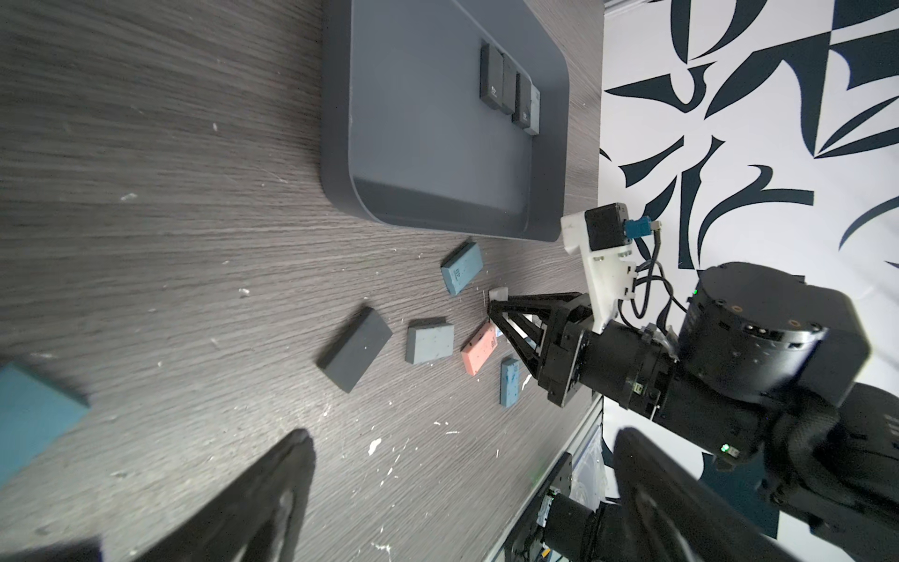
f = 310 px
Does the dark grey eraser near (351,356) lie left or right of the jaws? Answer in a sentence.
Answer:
I'd say left.
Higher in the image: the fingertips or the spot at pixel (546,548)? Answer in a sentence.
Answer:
In the image, the fingertips appear higher than the spot at pixel (546,548).
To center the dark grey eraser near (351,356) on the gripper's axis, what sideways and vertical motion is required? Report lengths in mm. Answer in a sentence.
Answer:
Move 66 millimeters to the left and 44 millimeters down.
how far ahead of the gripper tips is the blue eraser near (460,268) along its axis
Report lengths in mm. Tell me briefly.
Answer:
Something like 181 millimeters.
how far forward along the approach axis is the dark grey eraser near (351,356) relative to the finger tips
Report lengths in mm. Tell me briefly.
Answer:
Roughly 88 millimeters.
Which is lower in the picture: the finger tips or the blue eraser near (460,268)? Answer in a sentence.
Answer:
In the picture, the finger tips appear lower than the blue eraser near (460,268).
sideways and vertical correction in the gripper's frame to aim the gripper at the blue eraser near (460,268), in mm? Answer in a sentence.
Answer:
The sideways and vertical offset from the gripper's axis to the blue eraser near (460,268) is 3 millimeters to the right and 33 millimeters down.
